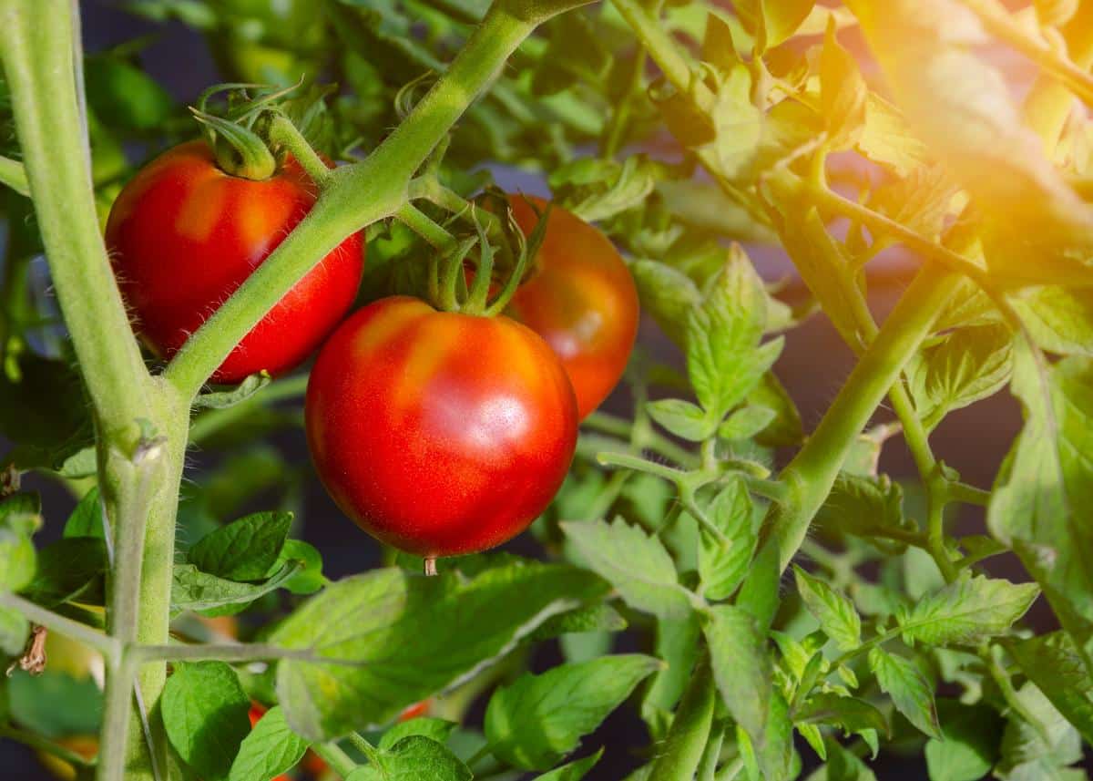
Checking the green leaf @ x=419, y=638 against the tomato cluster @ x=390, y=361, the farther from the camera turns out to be the tomato cluster.
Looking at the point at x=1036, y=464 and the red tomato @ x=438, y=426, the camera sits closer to the point at x=1036, y=464.
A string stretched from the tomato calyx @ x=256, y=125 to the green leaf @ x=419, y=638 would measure 163 millimetres.
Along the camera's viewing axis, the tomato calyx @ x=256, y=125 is 433 millimetres out.
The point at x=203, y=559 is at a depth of 415 millimetres.
